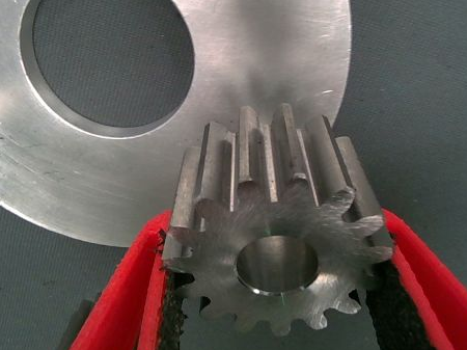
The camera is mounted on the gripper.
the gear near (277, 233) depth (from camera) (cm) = 7
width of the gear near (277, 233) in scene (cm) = 4
